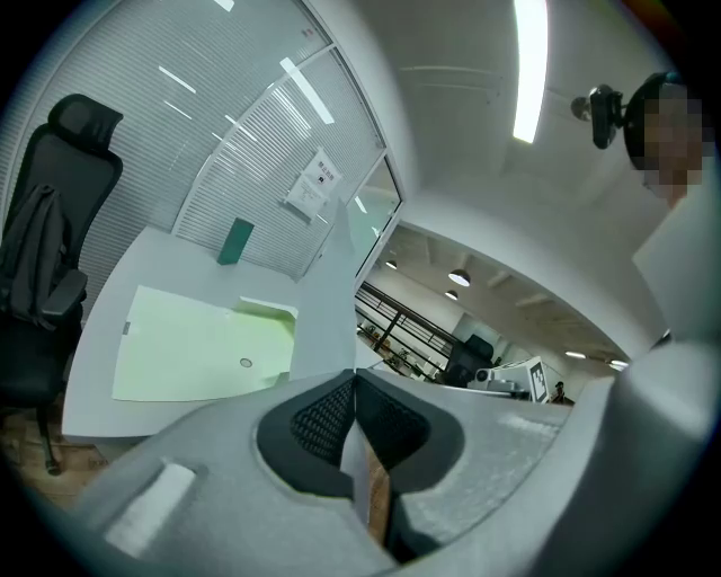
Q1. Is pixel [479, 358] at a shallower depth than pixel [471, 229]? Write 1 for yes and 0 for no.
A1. 1

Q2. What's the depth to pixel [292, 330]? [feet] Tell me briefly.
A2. From where the picture was taken, pixel [292, 330] is about 2.0 feet away.

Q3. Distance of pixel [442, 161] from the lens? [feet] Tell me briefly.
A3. From the viewpoint of this photo, pixel [442, 161] is 7.9 feet away.

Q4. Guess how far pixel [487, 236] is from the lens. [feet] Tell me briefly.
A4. Looking through the camera, pixel [487, 236] is about 6.5 feet away.

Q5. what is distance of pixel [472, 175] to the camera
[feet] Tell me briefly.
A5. From the viewpoint of this photo, pixel [472, 175] is 7.2 feet away.

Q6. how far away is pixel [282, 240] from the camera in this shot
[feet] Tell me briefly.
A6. Pixel [282, 240] sits 4.2 feet from the camera.

